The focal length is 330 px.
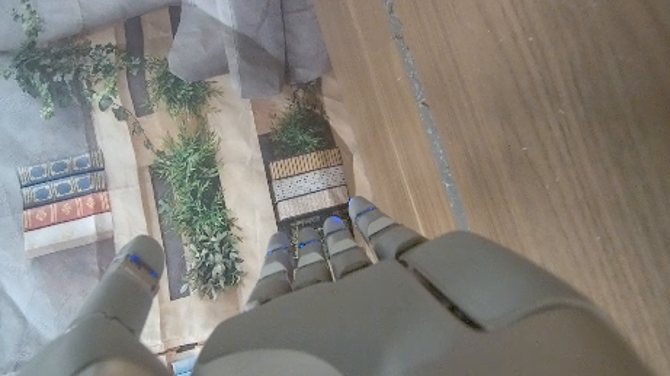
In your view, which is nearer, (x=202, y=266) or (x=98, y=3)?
(x=202, y=266)

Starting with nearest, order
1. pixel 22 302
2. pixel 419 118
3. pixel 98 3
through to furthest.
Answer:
pixel 419 118
pixel 22 302
pixel 98 3

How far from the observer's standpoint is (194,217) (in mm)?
492

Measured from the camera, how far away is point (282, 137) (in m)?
0.515

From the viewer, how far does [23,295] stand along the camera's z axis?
441 millimetres

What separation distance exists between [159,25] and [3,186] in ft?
1.149

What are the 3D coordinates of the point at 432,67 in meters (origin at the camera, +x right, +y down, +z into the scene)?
(0.070, -0.081, 0.256)

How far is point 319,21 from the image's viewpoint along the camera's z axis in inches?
21.65

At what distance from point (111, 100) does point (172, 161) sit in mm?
132

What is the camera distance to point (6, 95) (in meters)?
0.472

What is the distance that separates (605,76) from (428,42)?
5.22 inches

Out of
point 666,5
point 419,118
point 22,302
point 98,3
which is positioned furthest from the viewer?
point 98,3

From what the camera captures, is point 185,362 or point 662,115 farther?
point 185,362

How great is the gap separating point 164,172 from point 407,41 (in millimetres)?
401

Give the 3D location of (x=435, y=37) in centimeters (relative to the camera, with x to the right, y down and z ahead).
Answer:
(6.8, -9.6, 24.1)

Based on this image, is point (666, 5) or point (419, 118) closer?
point (666, 5)

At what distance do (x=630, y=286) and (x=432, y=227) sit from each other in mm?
189

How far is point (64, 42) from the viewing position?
0.507 metres

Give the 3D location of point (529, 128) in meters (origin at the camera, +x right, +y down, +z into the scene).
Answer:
(0.099, -0.028, 0.183)

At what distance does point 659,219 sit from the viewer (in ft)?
0.447

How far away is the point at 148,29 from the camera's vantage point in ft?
1.751

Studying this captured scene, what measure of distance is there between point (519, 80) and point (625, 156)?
0.191ft

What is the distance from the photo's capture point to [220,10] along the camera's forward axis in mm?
564
